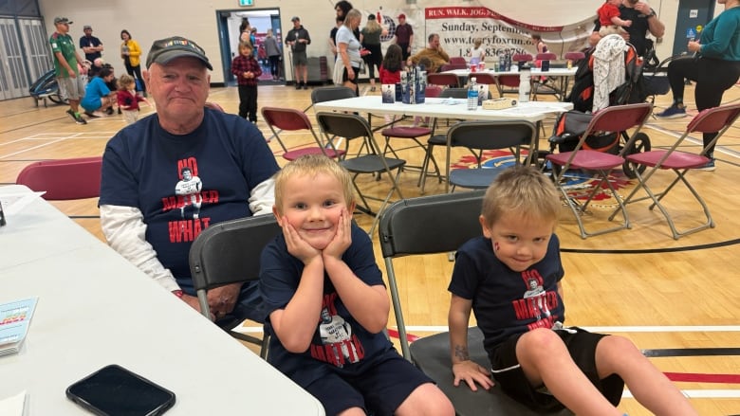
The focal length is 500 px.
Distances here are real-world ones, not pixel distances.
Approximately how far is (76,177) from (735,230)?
4.49 m

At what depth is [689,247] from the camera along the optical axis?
3576mm

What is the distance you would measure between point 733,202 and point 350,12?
17.9ft

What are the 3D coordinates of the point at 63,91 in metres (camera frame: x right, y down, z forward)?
(-6.40, -2.43, 10.41)

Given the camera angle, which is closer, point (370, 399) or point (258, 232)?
point (370, 399)

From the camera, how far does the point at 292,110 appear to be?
4.11 m

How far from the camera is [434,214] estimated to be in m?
1.75

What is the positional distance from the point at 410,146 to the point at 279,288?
20.3 ft

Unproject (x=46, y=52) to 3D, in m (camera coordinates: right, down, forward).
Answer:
(-10.74, -5.17, 16.59)

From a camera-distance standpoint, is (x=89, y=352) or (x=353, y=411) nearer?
(x=89, y=352)

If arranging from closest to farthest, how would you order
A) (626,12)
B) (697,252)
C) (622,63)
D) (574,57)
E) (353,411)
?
(353,411) → (697,252) → (622,63) → (626,12) → (574,57)

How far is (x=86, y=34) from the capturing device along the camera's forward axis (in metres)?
13.6

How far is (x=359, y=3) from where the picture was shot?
15289 millimetres

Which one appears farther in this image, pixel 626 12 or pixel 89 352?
pixel 626 12

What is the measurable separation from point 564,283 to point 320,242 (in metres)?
2.25

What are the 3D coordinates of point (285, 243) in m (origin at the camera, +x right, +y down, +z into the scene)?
(-0.24, 0.10, 1.42)

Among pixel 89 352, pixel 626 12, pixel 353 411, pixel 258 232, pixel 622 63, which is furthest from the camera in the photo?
pixel 626 12

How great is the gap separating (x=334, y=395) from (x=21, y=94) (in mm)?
18424

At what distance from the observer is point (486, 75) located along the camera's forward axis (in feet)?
26.3

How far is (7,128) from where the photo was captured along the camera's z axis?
1002 cm

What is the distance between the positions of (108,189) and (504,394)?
1519 mm

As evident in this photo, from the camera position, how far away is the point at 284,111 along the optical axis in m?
4.15

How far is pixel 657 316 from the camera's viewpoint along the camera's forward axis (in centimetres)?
270
